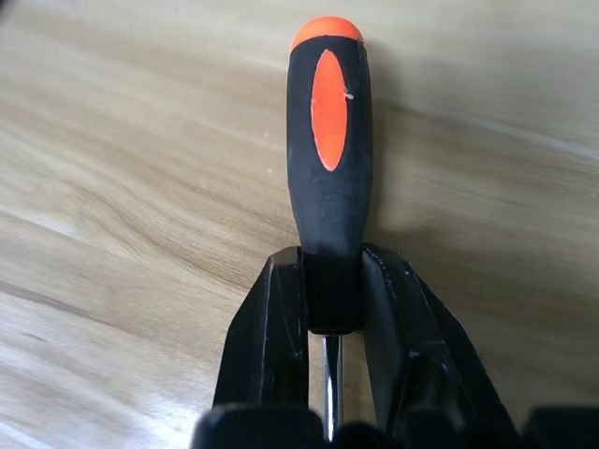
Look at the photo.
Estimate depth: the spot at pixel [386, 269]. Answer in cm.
approximately 8.1 cm

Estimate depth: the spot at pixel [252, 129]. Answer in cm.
approximately 13.3 cm

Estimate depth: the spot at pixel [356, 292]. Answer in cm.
approximately 9.3 cm

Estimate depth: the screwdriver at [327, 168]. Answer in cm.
approximately 9.4 cm

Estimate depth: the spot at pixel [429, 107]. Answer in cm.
approximately 12.7 cm

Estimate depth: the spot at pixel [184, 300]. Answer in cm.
approximately 12.0 cm

